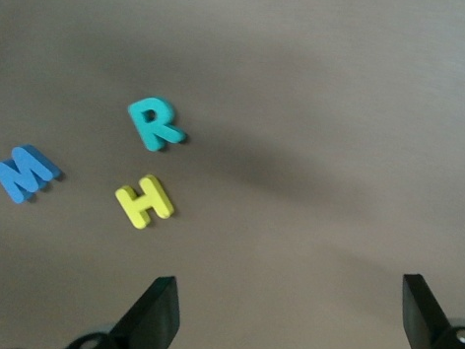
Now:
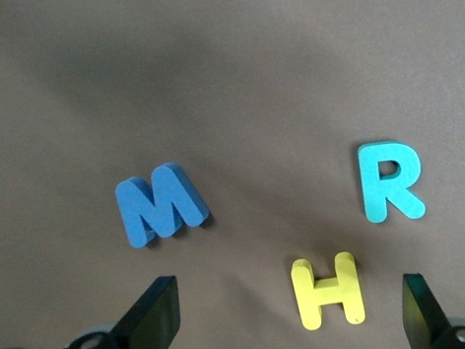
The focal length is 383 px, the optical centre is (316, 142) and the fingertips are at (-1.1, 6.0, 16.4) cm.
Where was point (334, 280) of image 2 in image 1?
[144, 193]
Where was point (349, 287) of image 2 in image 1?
[153, 195]
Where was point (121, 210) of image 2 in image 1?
[1, 181]
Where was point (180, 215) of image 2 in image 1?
[38, 175]
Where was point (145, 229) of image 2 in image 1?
[20, 190]
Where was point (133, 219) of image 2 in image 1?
[10, 185]
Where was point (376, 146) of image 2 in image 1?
[136, 103]
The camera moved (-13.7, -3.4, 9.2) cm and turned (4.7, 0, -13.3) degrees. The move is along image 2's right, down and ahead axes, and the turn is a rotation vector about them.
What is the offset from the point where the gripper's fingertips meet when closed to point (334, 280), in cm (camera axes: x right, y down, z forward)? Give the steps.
Same point in image 1: (144, 193)
Lens distortion: small
With the camera's turn undone = (144, 193) rotated by (-4.7, 0, 13.3) degrees = (131, 183)
Shift in x = 131 - 334 = -203 px
Pixels from centre = 131 - 316 = -185 px
Depth = (focal length * move right - pixels from centre * move ahead) / shift = (383 * (-13.7) - (-185) * 9.2) / (-203) = (-5247.1 - (-1702)) / (-203) = -3545.1 / (-203) = 17.5 cm
Right of the camera = (x - centre x) * depth / focal length = (334 - 316) * 17.5 / 383 = 0.8 cm
Down from the camera = (y - centre y) * depth / focal length = (280 - 142) * 17.5 / 383 = 6.3 cm
From the fingertips = (right, down, depth) - fingertips = (0.8, 6.3, 17.5) - (-1.1, 6.0, 16.4) = (1.9, 0.3, 1.1) cm
Between the fingers? maybe
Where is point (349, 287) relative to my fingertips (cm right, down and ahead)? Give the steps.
Same point in image 1: (153, 195)
Lens distortion: small
With the camera's turn undone = (153, 195) rotated by (-4.7, 0, 13.3) degrees = (140, 188)
Shift in x = 140 - 349 = -209 px
Pixels from centre = 140 - 316 = -176 px
Depth = (focal length * move right - pixels from centre * move ahead) / shift = (383 * (-13.7) - (-176) * 9.2) / (-209) = (-5247.1 - (-1619.2)) / (-209) = -3627.9 / (-209) = 17.4 cm
Right of the camera = (x - centre x) * depth / focal length = (349 - 316) * 17.4 / 383 = 1.5 cm
Down from the camera = (y - centre y) * depth / focal length = (287 - 142) * 17.4 / 383 = 6.6 cm
From the fingertips = (right, down, depth) - fingertips = (1.5, 6.6, 17.4) - (-1.1, 6.0, 16.4) = (2.6, 0.6, 1.0) cm
Between the fingers? maybe
